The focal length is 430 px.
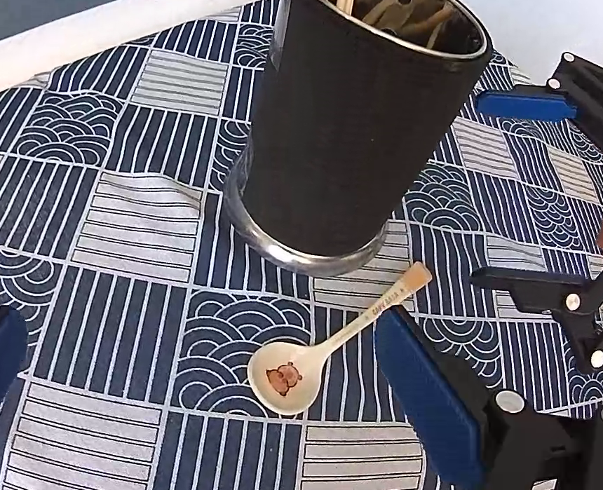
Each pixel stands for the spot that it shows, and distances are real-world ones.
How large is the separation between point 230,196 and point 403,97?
0.15 meters

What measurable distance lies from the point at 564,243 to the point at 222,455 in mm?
356

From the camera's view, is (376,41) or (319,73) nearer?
(376,41)

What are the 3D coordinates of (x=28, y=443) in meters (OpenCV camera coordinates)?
(-0.130, 0.108, 0.171)

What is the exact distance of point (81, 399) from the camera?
0.636 ft

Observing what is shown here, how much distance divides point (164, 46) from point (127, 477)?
1.129 ft

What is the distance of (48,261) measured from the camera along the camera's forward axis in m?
0.22

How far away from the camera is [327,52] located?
162mm

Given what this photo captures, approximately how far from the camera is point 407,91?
0.17 m

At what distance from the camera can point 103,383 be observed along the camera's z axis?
0.20 metres

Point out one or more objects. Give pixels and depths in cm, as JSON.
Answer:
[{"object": "black utensil holder", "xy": [354, 125], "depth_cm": 18.3}]

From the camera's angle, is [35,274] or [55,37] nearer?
[35,274]

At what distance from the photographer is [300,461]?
0.21 metres

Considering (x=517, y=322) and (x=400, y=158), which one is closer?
(x=400, y=158)

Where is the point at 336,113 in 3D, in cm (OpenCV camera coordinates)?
(1.6, -5.6, 18.2)

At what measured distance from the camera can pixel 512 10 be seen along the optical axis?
2.212 feet

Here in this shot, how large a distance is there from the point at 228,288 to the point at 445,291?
0.508ft

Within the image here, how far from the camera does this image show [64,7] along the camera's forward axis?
320 mm
